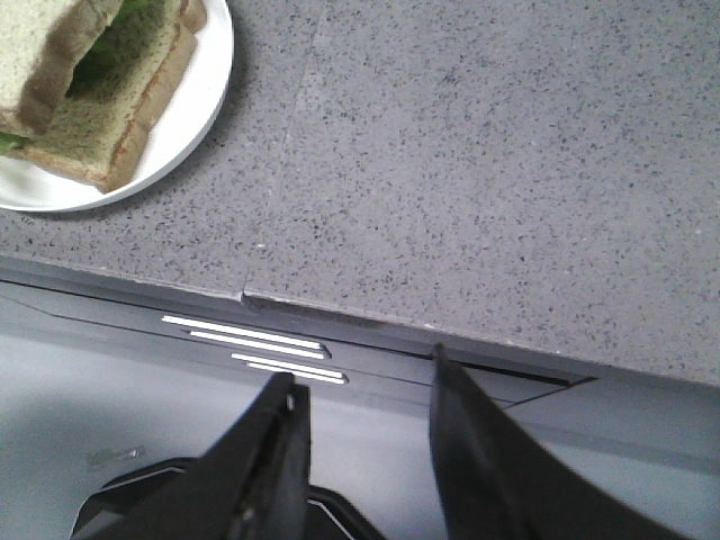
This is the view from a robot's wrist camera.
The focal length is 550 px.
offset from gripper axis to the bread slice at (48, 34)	14.5 centimeters to the left, then 7.7 centimeters up
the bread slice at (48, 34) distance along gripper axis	17.6 centimeters
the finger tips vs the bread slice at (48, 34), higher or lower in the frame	lower
